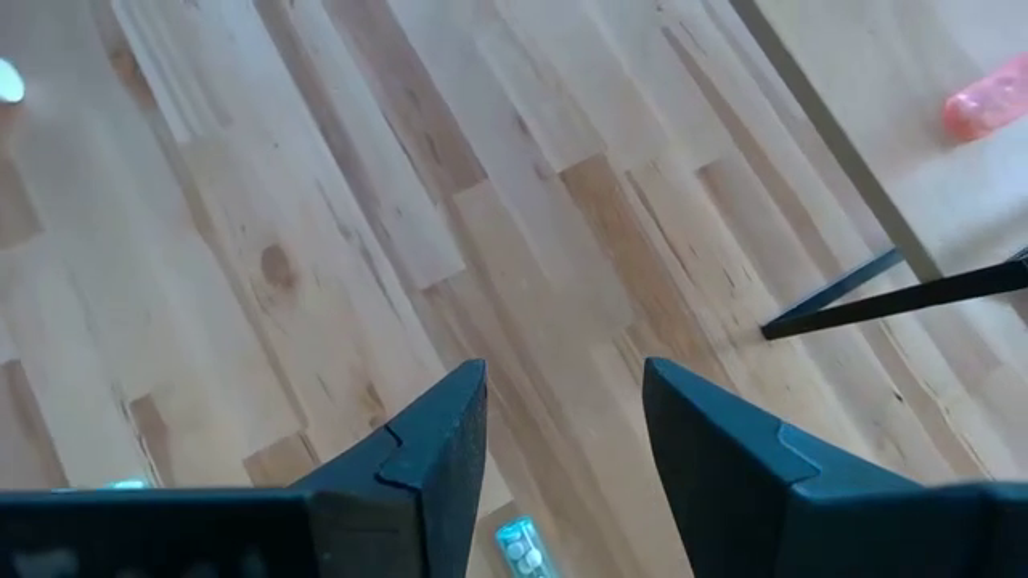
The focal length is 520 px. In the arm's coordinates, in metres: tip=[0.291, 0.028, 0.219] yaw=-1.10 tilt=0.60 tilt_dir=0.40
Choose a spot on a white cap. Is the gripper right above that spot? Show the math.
White cap: at (12, 85)
Spot straight below the gripper: (522, 402)
Error right in the image ≈ -0.337 m
Error up in the image ≈ 0.201 m
Image right, in the arm's axes = (cos(yaw), sin(yaw)) = (cos(-1.10), sin(-1.10)) = (0.454, -0.891)
Image up, in the arm's axes = (-sin(yaw), cos(yaw)) = (0.891, 0.454)
Move = error right · image right + error up · image up = -0.337 · (0.454, -0.891) + 0.201 · (0.891, 0.454) = (0.026, 0.392) m
Target = tip + move = (0.291, 0.028) + (0.026, 0.392) = (0.317, 0.420) m
Length of the move = √(0.026² + 0.392²) = 0.393 m
Lined up (within 0.02 m)? 0.393 ≥ 0.02, so no
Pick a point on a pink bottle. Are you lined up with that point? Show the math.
Pink bottle: at (987, 105)
Spot straight below the gripper: (522, 402)
Error right in the image ≈ 0.195 m
Error up in the image ≈ 0.123 m
Image right, in the arm's axes = (cos(yaw), sin(yaw)) = (cos(-1.10), sin(-1.10)) = (0.454, -0.891)
Image up, in the arm's axes = (-sin(yaw), cos(yaw)) = (0.891, 0.454)
Move = error right · image right + error up · image up = 0.195 · (0.454, -0.891) + 0.123 · (0.891, 0.454) = (0.198, -0.118) m
Target = tip + move = (0.291, 0.028) + (0.198, -0.118) = (0.489, -0.090) m
Length of the move = √(0.198² + (-0.118)²) = 0.230 m
Lined up (within 0.02 m)? 0.230 ≥ 0.02, so no
